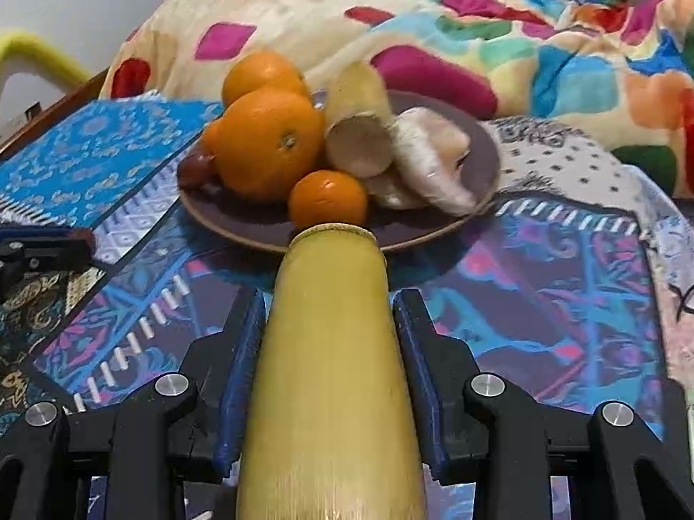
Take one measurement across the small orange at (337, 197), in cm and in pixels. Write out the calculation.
Real span ≈ 3.7 cm
Opposite edges: (288, 201), (367, 195)
Span in pixels = √((367 − 288)² + (201 − 195)²) = 79 px
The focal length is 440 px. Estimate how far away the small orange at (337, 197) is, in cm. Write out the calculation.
Depth = focal length × real span / span in pixels = 440 × 3.7 / 79 = 20.6 cm
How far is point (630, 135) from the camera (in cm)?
41.5
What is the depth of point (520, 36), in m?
0.57
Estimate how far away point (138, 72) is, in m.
0.72
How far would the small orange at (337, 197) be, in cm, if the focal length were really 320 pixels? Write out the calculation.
Depth = focal length × real span / span in pixels = 320 × 3.7 / 79 = 15.0 cm
